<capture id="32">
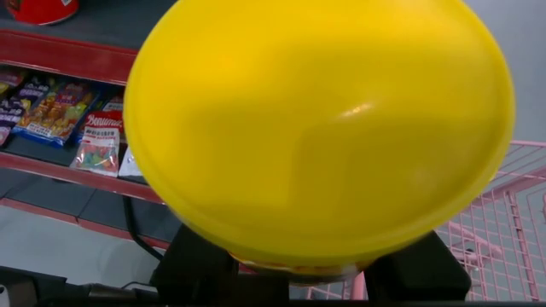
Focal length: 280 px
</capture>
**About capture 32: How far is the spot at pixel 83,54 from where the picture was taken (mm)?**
290 millimetres.

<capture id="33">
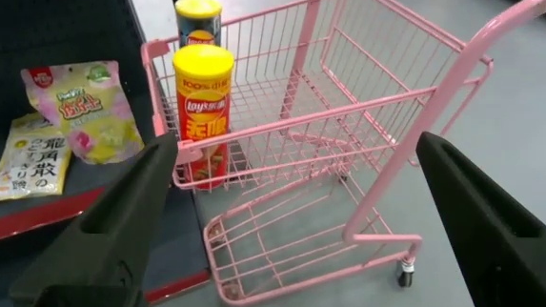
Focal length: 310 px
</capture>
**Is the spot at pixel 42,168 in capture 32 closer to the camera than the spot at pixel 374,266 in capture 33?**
Yes.

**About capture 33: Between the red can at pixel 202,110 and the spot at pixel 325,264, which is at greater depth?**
The spot at pixel 325,264.

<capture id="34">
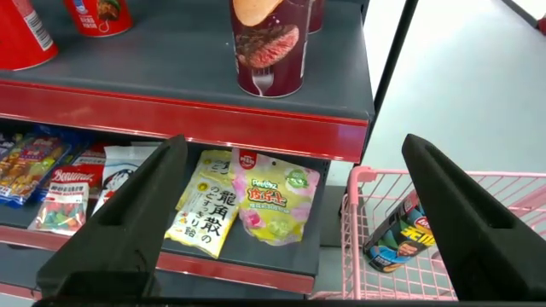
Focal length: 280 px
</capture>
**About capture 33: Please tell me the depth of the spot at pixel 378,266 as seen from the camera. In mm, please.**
1035 millimetres.

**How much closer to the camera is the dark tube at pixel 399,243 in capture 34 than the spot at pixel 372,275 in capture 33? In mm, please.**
594 millimetres.

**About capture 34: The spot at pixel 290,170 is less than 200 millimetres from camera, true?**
No.

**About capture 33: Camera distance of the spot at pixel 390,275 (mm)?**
1011 millimetres.

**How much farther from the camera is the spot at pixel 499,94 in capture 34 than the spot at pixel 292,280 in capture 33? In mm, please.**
1041 millimetres.

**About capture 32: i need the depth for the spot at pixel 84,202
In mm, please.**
1084 millimetres.

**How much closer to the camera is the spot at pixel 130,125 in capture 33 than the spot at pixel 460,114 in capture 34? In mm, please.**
1241 millimetres.

